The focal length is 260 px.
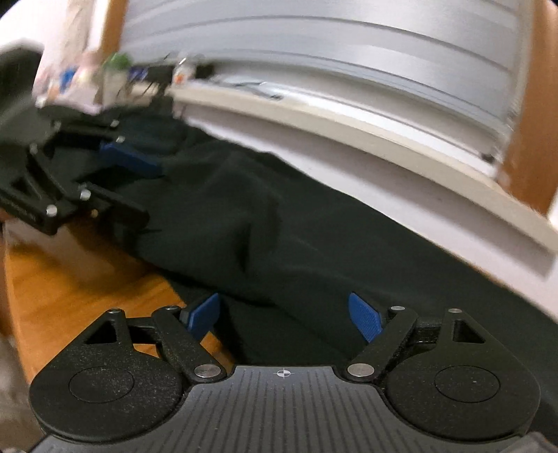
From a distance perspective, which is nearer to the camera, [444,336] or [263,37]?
[444,336]

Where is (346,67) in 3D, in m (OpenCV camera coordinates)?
(0.100, -0.270, 0.343)

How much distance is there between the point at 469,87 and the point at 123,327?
43.4cm

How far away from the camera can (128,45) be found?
0.713 metres

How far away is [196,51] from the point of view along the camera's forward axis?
521mm

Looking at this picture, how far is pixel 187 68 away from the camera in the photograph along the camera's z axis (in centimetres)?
46.2

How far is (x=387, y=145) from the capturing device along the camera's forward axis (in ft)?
0.911

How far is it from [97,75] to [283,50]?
632 mm

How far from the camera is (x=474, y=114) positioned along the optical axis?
261 mm

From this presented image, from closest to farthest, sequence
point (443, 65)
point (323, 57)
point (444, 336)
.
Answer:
point (444, 336)
point (443, 65)
point (323, 57)

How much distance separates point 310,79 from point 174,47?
489 millimetres

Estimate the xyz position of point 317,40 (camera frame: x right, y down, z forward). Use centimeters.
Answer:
(5.8, -33.6, 35.0)

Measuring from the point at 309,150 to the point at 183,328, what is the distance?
15.22 inches

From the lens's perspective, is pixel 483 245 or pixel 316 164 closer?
pixel 483 245

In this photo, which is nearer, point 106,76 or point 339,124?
point 339,124

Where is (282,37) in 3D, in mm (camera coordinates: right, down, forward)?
(-2, -374, 384)

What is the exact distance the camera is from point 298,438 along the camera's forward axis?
0.039 meters

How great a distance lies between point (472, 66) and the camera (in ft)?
0.764

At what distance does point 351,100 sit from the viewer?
0.383 metres

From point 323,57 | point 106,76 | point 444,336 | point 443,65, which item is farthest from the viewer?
point 106,76

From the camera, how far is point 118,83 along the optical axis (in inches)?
21.10

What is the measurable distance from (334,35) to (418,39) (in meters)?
0.139

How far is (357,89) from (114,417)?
0.460 meters
